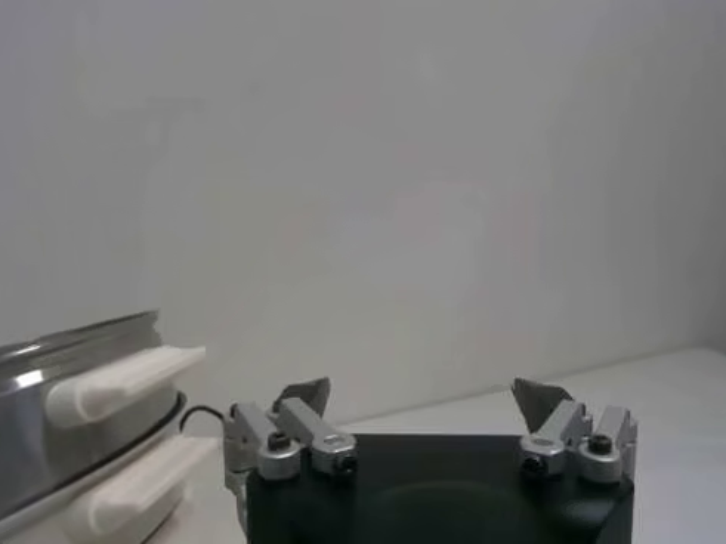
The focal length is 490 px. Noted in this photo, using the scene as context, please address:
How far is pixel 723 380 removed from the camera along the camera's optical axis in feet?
1.55

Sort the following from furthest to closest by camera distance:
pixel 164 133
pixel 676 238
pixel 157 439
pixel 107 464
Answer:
pixel 164 133, pixel 676 238, pixel 157 439, pixel 107 464

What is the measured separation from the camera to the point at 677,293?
1.909 feet

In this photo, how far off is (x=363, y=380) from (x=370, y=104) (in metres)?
0.35

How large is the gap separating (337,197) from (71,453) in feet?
1.42

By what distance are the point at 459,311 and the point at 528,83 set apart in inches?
11.48

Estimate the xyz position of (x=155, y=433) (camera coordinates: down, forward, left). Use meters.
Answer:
(0.102, 0.316, 0.129)

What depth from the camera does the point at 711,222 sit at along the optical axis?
1.872ft

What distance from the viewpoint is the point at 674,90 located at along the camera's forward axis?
56.2 centimetres

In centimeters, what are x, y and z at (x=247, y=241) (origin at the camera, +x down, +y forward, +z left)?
(-4.0, 65.9, 15.0)

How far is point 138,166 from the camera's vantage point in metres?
0.68

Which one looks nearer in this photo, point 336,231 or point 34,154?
point 336,231

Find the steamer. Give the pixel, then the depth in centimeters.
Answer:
(24, 399), 25.1 centimeters

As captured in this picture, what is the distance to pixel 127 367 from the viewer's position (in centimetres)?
28.5

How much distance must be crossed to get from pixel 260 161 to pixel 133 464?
44.1 cm

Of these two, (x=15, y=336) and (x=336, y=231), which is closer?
(x=336, y=231)

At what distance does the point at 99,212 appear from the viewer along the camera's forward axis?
2.276 ft

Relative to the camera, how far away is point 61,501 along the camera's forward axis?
0.822 ft
